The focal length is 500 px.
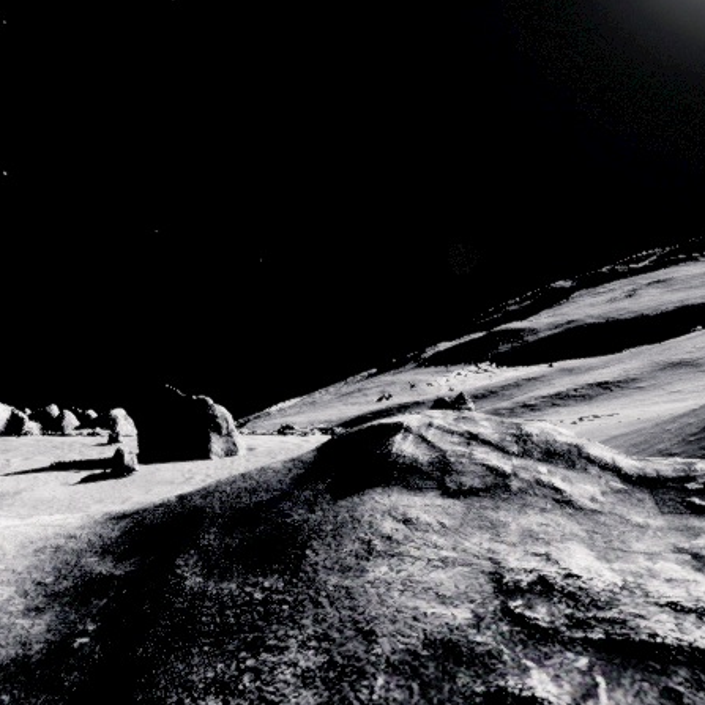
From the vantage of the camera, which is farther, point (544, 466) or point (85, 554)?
point (85, 554)

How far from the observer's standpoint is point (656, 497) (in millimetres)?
5179

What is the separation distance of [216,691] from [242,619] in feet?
2.09

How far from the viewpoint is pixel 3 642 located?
4.77 m

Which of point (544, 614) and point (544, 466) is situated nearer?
point (544, 614)

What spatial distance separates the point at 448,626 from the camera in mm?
3306

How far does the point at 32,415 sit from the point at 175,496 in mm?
40759

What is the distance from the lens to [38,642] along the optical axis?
183 inches

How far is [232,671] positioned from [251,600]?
0.69 meters

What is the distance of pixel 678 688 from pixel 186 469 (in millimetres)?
14480

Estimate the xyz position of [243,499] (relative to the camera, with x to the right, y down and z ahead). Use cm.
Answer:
(-127, 177, 603)

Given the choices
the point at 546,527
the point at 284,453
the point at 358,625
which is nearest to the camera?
the point at 358,625

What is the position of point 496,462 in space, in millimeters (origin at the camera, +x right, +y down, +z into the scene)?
(1596, 1244, 5442)

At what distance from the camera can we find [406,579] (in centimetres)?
379

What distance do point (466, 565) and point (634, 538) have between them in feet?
5.54

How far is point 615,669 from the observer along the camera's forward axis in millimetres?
2791

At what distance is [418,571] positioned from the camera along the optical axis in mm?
3872

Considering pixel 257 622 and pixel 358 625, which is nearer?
pixel 358 625

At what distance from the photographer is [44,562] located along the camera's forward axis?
20.1 ft

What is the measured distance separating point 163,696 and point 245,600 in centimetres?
84

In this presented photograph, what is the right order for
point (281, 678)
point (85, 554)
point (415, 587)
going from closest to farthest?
point (281, 678)
point (415, 587)
point (85, 554)

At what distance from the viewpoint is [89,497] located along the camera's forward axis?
11.9m

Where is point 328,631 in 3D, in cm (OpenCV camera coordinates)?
(-15, 193, 343)
